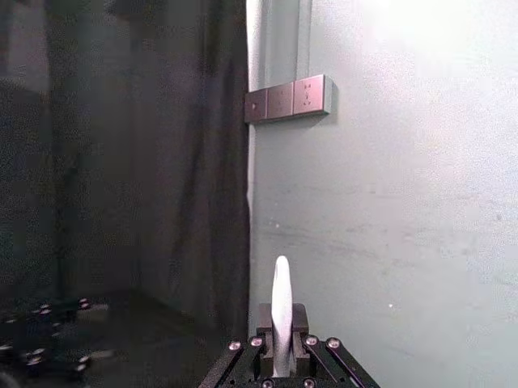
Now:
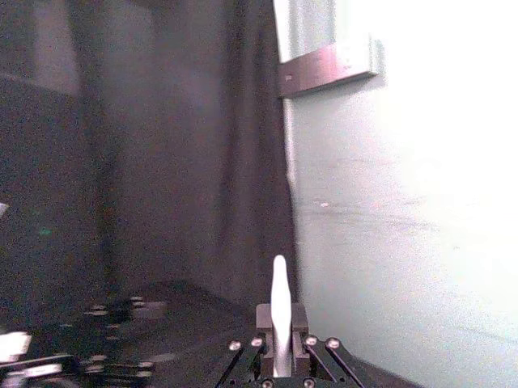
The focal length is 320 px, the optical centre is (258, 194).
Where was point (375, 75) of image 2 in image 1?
[329, 113]
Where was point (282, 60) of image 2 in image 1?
[250, 89]
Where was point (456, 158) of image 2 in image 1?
[391, 193]
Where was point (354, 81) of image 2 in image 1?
[310, 116]
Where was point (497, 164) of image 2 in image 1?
[423, 202]
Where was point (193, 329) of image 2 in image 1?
[138, 336]
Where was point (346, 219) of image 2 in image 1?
[296, 241]
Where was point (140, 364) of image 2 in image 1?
[80, 360]
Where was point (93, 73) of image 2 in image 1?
[65, 82]
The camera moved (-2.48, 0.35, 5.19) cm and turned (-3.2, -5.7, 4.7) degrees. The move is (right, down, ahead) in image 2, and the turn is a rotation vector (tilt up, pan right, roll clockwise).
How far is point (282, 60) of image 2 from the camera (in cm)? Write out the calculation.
In image 1: (250, 89)
Lens distortion: small
Without the rotation = (250, 89) rotated by (3.2, 5.7, -4.7) degrees = (272, 68)
Disparity in x = 272 - 282 = -10 px
Pixels from centre = 272 - 258 = 14 px
Depth = (focal length * move right - pixels from centre * move ahead) / disparity = (320 * (-2.48) - 14 * 5.19) / (-10) = (-793.6 - 72.66) / (-10) = -866.26 / (-10) = 86.6 cm
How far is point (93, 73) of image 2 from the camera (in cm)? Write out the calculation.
In image 1: (65, 82)
Lens distortion: small
Without the rotation = (65, 82) rotated by (3.2, 5.7, -4.7) degrees = (94, 83)
Disparity in y = 83 - 73 = 10 px
Pixels from centre = 83 - 194 = -111 px
Depth = (focal length * move down - pixels from centre * move ahead) / disparity = (320 * 0.35 - (-111) * 5.19) / 10 = (112 - (-576.09)) / 10 = 688.09 / 10 = 68.8 cm
